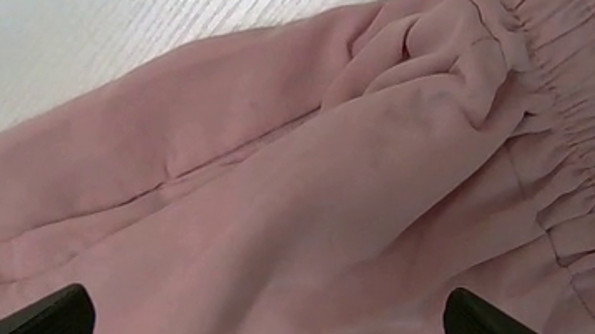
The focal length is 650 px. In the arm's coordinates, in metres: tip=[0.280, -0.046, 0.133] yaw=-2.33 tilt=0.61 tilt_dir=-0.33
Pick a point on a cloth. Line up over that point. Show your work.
Cloth: pixel (253, 167)
Going straight down, the gripper lands at: (334, 209)
Offset right in the image ≈ -0.034 m
Offset up in the image ≈ 0.007 m
Image right, in the arm's axes = (cos(yaw), sin(yaw)) = (cos(-2.33), sin(-2.33)) = (-0.688, -0.725)
Image up, in the arm's axes = (-sin(yaw), cos(yaw)) = (0.725, -0.688)
Move = offset right · image right + offset up · image up = -0.034 · (-0.688, -0.725) + 0.007 · (0.725, -0.688) = (0.028, 0.020) m
New position = tip + move = (0.280, -0.046) + (0.028, 0.020) = (0.308, -0.026) m
Length of the move = √(0.028² + 0.020²) = 0.034 m
Lined up before moving (within 0.02 m)? 0.034 ≥ 0.02, so no
